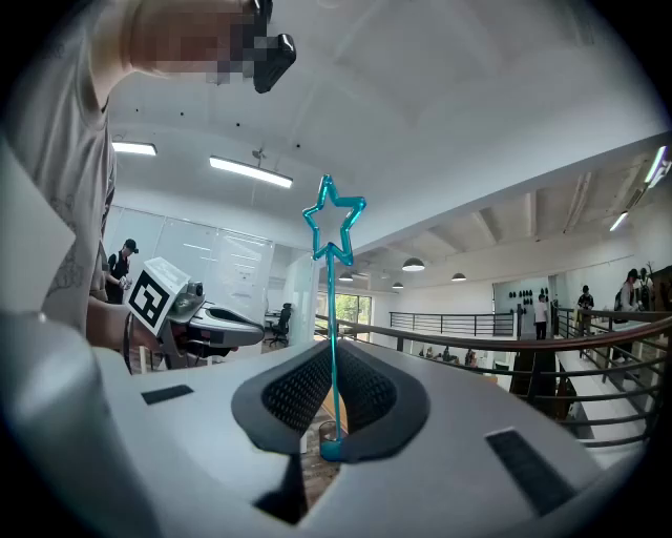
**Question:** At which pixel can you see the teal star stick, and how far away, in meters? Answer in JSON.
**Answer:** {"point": [332, 227], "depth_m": 3.38}

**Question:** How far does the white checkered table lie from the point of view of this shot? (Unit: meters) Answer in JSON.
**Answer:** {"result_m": null}

